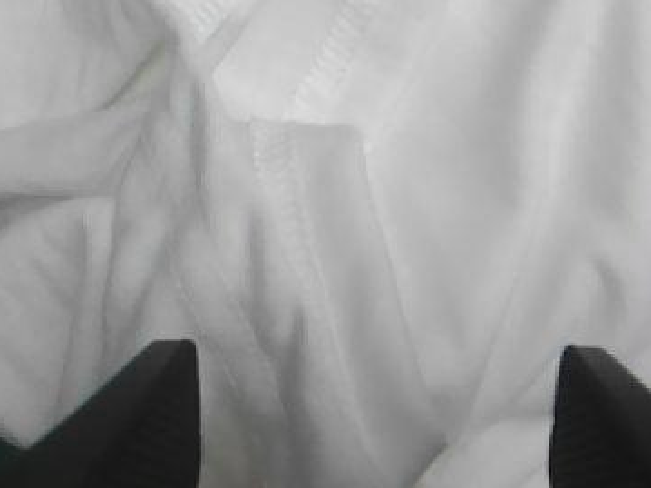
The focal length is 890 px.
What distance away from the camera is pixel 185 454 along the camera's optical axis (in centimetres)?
11.7

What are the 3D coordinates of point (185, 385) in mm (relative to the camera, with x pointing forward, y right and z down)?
(115, -17, 17)

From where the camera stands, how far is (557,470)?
0.391ft

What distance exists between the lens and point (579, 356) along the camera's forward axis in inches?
4.50

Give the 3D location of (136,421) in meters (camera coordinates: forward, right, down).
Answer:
(0.098, -0.020, 0.019)

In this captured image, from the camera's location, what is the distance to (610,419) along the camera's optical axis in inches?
3.86

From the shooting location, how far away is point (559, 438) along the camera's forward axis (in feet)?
0.388

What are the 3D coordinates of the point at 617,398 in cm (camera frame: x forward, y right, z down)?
(10.2, 3.3, 1.7)

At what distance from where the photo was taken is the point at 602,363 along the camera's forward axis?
11.2cm

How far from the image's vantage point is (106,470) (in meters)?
0.089

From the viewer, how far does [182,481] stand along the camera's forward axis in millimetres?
116

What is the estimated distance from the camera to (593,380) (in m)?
0.107
